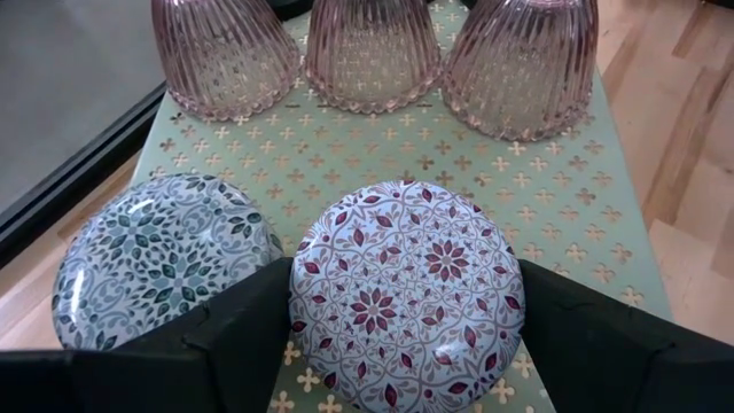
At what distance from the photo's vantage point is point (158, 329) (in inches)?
2.54

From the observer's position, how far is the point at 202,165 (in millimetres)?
159

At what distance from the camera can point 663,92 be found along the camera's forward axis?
336 mm

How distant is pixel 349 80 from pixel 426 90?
1.40 inches

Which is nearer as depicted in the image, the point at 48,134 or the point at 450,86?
the point at 450,86

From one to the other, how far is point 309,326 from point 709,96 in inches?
16.62

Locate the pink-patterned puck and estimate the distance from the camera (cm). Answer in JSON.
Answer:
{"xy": [408, 291], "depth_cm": 8.7}

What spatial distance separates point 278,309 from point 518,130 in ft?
0.403

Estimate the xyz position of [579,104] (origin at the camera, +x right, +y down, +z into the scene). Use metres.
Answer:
(0.089, -0.045, 0.156)

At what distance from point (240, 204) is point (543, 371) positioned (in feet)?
0.296

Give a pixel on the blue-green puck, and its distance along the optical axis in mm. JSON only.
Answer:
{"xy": [166, 270], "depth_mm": 95}

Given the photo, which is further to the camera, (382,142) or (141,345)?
(382,142)

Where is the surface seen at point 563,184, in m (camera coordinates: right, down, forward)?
(0.076, -0.010, 0.145)

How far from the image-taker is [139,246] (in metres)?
0.098

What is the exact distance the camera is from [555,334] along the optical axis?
0.273 ft

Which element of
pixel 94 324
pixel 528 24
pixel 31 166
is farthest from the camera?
pixel 31 166

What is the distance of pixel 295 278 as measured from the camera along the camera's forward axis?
3.56 inches

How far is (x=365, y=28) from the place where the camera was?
15.6 cm

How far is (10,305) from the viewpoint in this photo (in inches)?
10.95
